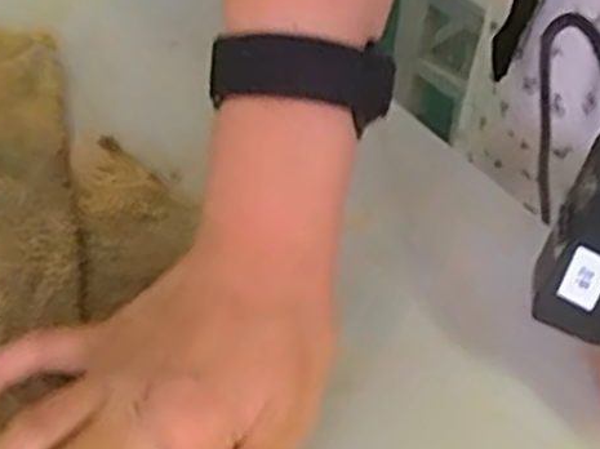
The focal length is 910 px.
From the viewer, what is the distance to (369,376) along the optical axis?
37.2cm

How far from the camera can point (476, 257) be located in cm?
42.8

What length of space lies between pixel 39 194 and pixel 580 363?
0.814 feet

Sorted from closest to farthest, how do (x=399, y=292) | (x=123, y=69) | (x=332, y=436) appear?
(x=332, y=436) < (x=399, y=292) < (x=123, y=69)

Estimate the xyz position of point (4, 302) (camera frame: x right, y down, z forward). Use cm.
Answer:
(-11.6, 3.1, 37.2)

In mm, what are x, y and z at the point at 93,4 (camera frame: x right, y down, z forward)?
(-120, -129, 562)

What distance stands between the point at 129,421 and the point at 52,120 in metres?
0.212

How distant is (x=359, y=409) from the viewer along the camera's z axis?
1.191 ft

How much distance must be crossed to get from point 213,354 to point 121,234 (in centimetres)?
12.4

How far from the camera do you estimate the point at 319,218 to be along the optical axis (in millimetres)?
328

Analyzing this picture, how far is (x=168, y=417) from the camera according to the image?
30.4 centimetres

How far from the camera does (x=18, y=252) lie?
39.3 centimetres

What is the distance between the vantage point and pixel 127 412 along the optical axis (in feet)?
1.014

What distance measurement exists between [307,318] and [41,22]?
0.310 meters

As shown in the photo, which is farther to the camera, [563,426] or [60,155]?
[60,155]

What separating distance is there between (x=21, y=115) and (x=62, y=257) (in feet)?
0.361

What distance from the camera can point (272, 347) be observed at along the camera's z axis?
314 mm

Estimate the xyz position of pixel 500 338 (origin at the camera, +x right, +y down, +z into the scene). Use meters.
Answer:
(0.085, 0.049, 0.382)

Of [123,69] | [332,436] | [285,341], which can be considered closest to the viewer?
[285,341]

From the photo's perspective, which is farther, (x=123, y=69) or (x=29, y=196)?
(x=123, y=69)

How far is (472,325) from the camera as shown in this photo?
385 millimetres

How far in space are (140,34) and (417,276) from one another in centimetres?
23.1

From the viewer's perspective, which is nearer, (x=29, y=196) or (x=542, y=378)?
(x=542, y=378)
